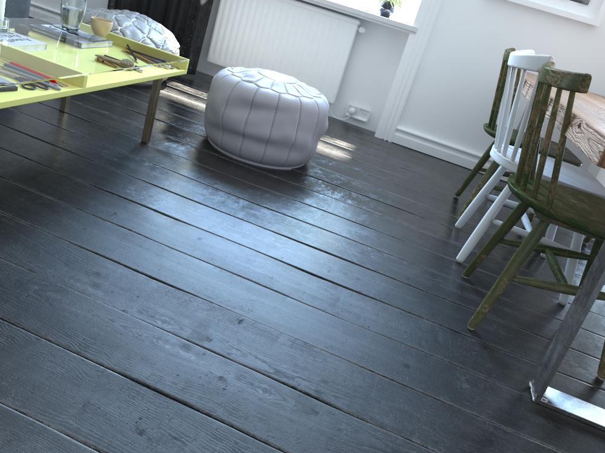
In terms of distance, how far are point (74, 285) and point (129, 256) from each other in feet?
0.67

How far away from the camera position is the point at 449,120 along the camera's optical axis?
350 centimetres

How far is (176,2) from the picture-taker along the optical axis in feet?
11.6

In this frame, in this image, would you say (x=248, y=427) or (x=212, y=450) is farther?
(x=248, y=427)

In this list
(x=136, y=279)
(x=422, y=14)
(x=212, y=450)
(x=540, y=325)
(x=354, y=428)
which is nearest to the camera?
(x=212, y=450)

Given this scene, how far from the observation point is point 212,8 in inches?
147

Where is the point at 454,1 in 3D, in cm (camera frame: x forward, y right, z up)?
(323, 96, 141)

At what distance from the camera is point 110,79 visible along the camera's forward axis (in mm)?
1782

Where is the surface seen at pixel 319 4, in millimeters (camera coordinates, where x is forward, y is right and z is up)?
(3416, 116, 1471)

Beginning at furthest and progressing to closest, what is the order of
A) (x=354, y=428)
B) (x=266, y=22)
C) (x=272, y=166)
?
(x=266, y=22), (x=272, y=166), (x=354, y=428)

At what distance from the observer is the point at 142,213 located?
5.81 feet

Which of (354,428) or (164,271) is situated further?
(164,271)

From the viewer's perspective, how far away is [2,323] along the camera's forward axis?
3.85 ft

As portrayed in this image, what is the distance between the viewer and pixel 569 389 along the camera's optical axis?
62.2 inches

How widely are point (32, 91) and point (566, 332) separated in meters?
1.56

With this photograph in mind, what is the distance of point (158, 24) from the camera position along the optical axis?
10.3 feet

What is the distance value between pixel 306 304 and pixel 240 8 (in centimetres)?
271

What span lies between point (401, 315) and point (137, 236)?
836 millimetres

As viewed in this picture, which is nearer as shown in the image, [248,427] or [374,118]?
[248,427]

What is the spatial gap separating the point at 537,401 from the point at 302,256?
794 mm

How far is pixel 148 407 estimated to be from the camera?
43.1 inches

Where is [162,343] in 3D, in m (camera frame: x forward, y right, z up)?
(1.26, -0.32, -0.26)

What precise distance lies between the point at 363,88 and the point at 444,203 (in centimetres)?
128
